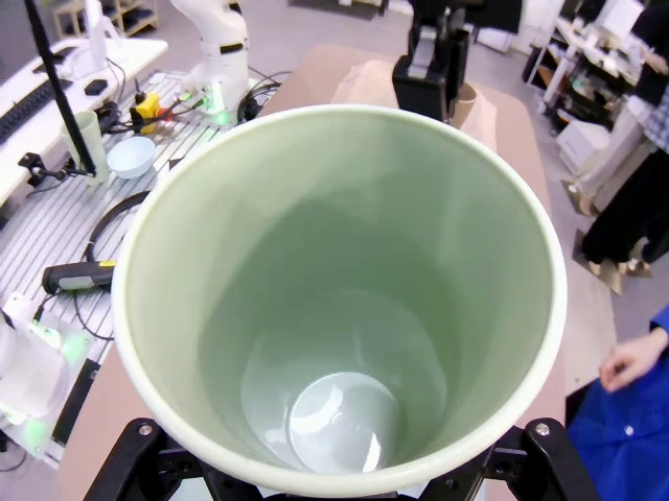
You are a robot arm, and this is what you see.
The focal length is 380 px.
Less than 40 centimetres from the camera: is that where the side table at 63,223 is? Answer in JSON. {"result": false}
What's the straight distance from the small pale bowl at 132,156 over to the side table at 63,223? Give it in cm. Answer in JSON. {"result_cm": 21.3}
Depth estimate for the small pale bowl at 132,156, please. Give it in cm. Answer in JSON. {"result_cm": 72.0}
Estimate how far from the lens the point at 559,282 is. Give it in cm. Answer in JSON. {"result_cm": 7.5}
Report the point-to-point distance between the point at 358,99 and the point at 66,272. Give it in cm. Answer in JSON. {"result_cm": 65.3}
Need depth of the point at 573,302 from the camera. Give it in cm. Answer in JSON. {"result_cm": 165.7}
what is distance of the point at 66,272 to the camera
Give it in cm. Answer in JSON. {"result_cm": 54.6}
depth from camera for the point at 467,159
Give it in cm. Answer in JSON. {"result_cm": 10.6}
